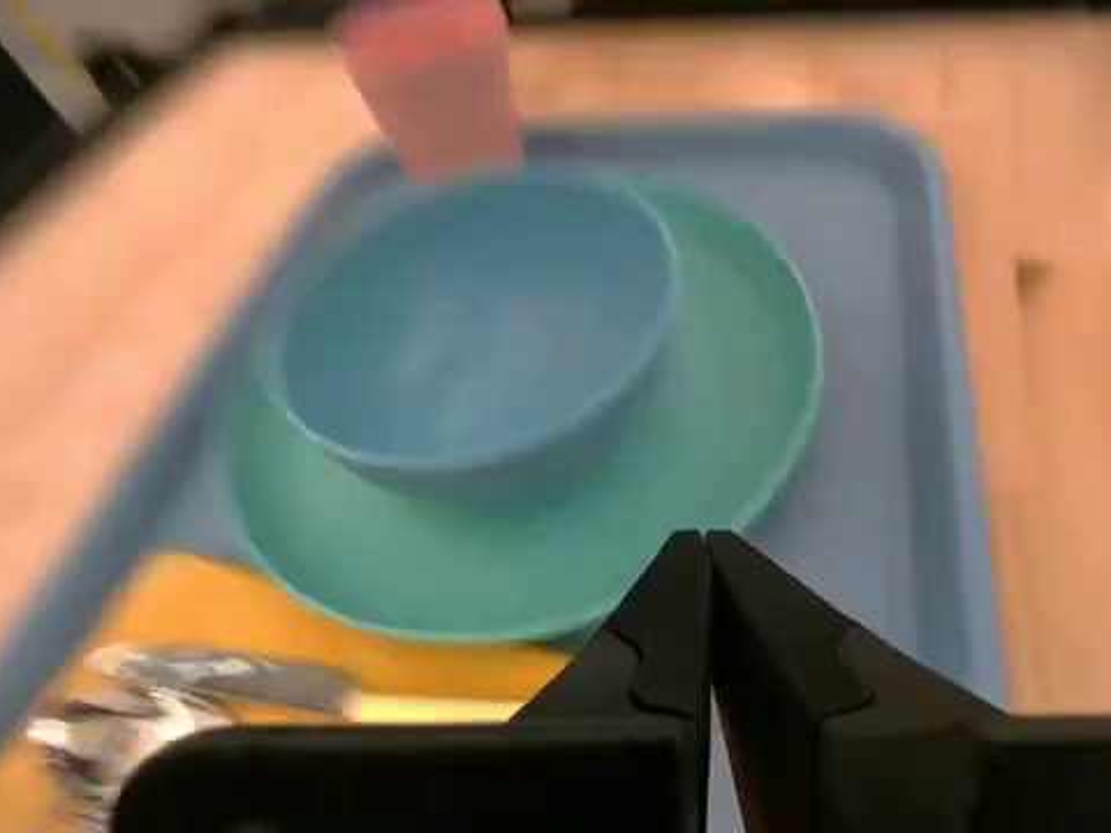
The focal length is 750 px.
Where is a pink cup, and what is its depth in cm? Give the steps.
Pixel: (406, 89)
Edge pixels: (361, 96), (508, 75)
Apparent size = √((508 - 361)² + (96 - 75)²) = 148 px
Physical size ≈ 7.2 cm
Depth = focal length · physical size / apparent size = 750 · 7.2 / 148 = 36.5 cm
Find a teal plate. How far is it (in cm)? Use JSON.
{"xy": [427, 570], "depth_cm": 28.6}
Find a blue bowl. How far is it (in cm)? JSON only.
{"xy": [473, 334], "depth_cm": 32.9}
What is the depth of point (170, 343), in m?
0.42
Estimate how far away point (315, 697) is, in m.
0.26
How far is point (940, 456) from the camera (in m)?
0.28
